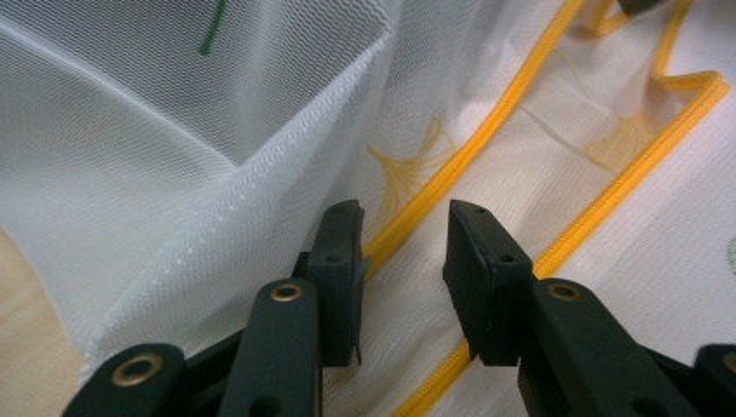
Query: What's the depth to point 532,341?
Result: 2.7 inches
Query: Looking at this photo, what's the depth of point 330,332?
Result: 3.0 inches
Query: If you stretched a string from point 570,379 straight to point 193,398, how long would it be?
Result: 2.3 inches
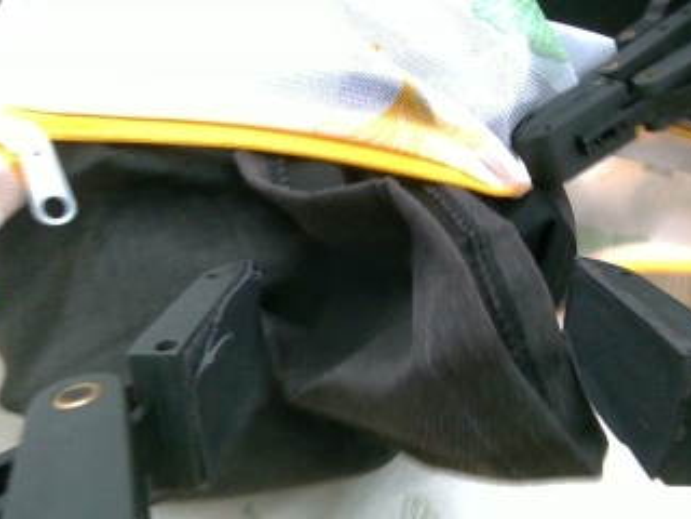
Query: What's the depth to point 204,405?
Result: 2.9 inches
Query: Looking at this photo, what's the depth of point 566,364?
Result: 3.5 inches
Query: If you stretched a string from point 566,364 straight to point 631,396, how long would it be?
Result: 0.6 inches
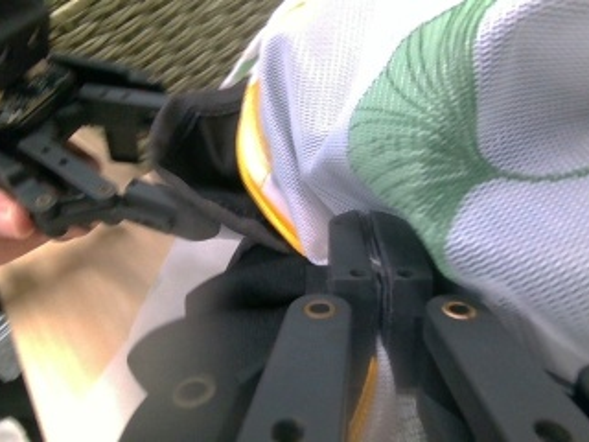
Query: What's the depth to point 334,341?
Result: 2.4 inches
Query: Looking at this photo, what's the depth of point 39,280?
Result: 11.4 inches
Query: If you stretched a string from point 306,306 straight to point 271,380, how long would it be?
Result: 0.7 inches
